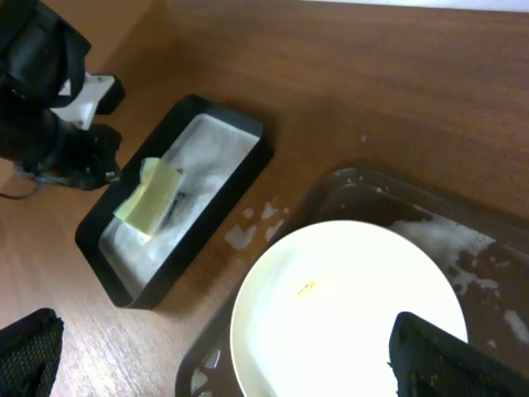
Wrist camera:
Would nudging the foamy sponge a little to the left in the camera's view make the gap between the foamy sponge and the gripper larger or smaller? larger
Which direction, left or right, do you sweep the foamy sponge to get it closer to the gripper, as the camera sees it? right
